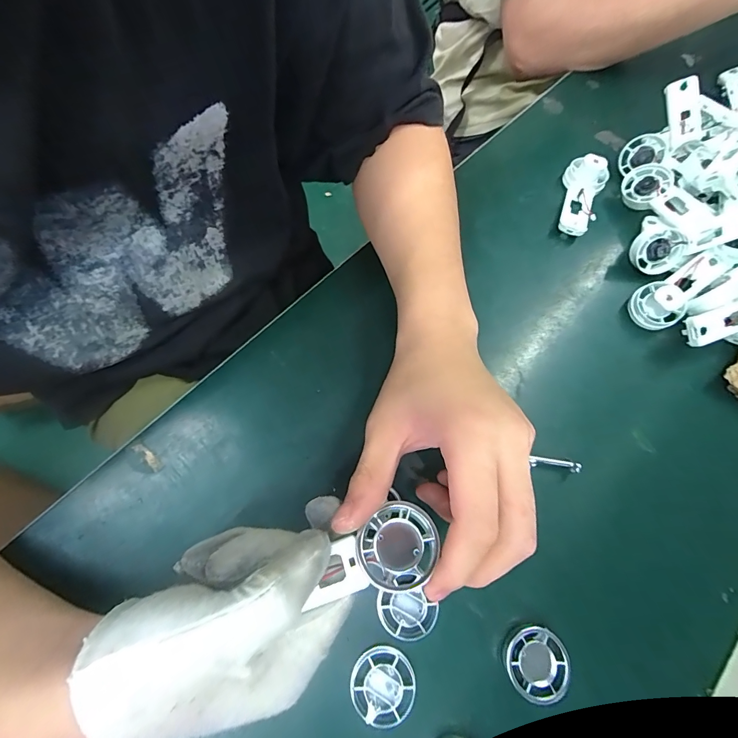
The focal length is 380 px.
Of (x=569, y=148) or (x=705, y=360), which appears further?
(x=569, y=148)

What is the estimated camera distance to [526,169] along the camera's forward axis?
1.340ft

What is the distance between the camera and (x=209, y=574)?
0.563 ft

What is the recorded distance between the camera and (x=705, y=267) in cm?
34.7

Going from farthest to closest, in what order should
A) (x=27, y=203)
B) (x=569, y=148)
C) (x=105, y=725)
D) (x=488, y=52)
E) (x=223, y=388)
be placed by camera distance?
1. (x=488, y=52)
2. (x=569, y=148)
3. (x=223, y=388)
4. (x=27, y=203)
5. (x=105, y=725)

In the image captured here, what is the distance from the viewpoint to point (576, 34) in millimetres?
453

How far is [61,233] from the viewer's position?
256 millimetres

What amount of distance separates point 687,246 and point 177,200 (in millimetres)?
442

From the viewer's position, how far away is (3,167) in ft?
0.609

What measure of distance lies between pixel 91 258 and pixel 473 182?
351 mm

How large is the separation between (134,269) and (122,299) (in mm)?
29

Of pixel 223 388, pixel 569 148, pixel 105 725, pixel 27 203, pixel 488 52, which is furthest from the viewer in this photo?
pixel 488 52

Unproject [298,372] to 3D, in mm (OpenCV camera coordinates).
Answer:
(-58, 3, 312)

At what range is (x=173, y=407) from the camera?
0.295 m

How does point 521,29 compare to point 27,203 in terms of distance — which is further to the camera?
point 521,29

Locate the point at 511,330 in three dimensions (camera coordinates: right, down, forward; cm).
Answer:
(13.0, -3.5, 34.6)

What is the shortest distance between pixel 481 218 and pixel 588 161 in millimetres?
125

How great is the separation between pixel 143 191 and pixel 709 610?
0.495 m

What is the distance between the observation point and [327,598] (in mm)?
178

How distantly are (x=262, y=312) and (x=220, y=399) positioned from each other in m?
0.144

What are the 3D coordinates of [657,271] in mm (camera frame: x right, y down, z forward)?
(270, -92, 356)

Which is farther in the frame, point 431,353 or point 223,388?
point 223,388

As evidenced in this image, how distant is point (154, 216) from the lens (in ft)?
0.993
